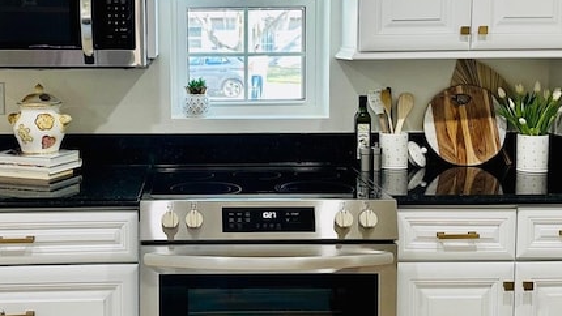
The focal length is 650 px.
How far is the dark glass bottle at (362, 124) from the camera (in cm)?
257.9
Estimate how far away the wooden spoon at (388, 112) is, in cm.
265.6
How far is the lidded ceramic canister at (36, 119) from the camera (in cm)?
236.1
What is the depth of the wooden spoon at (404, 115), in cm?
265.7
